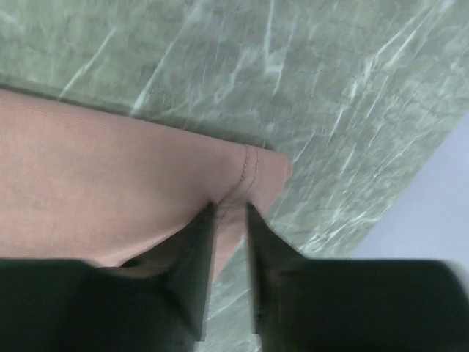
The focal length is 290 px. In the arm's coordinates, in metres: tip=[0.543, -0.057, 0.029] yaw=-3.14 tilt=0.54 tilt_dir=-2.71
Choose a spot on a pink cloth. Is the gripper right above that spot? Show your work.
Pink cloth: at (100, 185)
Going straight down, the gripper lands at: (225, 203)
Offset right in the image ≈ -0.054 m
Offset up in the image ≈ 0.032 m
Image right, in the arm's axes = (cos(yaw), sin(yaw)) = (cos(-3.14), sin(-3.14)) = (-1.000, -0.002)
Image up, in the arm's axes = (-sin(yaw), cos(yaw)) = (0.002, -1.000)
Move = offset right · image right + offset up · image up = -0.054 · (-1.000, -0.002) + 0.032 · (0.002, -1.000) = (0.054, -0.032) m
New position = tip + move = (0.543, -0.057) + (0.054, -0.032) = (0.597, -0.089) m
Distance to move = √(0.054² + (-0.032)²) = 0.063 m
Lined up (within 0.02 m)? 0.063 ≥ 0.02, so no
